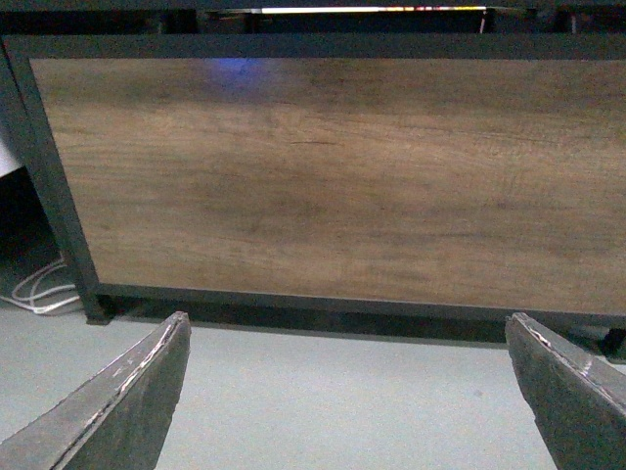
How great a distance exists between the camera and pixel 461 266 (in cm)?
63.3

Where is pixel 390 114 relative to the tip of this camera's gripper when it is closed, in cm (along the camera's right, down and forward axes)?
(9.4, -18.9, 41.2)

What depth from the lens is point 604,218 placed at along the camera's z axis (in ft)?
1.86

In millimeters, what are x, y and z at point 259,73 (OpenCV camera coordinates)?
(-69, -215, 502)

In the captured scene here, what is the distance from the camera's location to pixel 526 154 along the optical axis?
1.724ft

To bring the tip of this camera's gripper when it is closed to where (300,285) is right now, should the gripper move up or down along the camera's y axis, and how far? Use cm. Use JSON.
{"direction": "down", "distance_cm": 5.8}

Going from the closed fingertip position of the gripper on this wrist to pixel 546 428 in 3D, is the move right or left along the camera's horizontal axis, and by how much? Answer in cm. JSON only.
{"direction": "right", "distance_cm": 4.4}

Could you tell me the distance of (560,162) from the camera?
528mm

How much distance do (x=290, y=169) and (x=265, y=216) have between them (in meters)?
0.09

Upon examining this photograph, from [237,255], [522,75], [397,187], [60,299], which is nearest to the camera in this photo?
[522,75]

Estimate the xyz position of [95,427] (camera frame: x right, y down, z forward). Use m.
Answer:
(-0.036, 0.031, 0.064)

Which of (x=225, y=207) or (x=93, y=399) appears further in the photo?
(x=225, y=207)

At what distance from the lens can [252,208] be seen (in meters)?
0.61

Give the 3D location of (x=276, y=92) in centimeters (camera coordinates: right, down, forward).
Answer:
(-4.9, -19.4, 51.2)

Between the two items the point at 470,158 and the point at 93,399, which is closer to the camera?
the point at 93,399

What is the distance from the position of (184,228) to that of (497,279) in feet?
1.72

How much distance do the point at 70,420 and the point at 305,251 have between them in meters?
0.58

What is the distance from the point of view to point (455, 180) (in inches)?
21.82

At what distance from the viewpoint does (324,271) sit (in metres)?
0.67

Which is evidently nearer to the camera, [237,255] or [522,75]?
[522,75]

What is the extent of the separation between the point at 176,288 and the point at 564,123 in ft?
2.17

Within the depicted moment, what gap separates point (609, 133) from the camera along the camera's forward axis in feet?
1.65

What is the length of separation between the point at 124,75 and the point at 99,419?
1.840 feet

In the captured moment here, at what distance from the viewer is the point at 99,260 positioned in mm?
695

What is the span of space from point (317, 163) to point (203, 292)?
12.89 inches

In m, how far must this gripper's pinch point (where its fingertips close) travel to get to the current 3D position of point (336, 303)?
0.61

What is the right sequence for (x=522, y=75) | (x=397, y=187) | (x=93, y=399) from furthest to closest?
(x=397, y=187) → (x=522, y=75) → (x=93, y=399)
